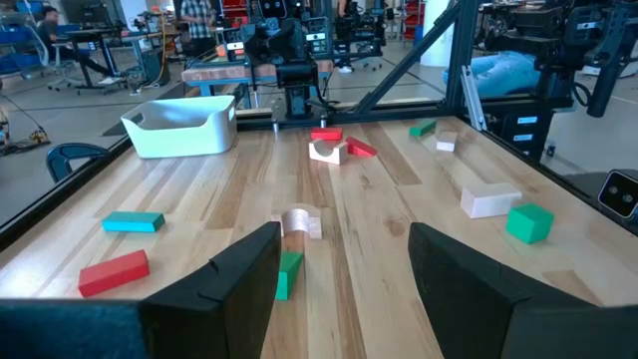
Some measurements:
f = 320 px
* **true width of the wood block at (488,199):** 3.8 centimetres
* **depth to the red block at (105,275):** 32.0 centimetres
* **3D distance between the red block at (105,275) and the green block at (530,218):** 44.5 centimetres
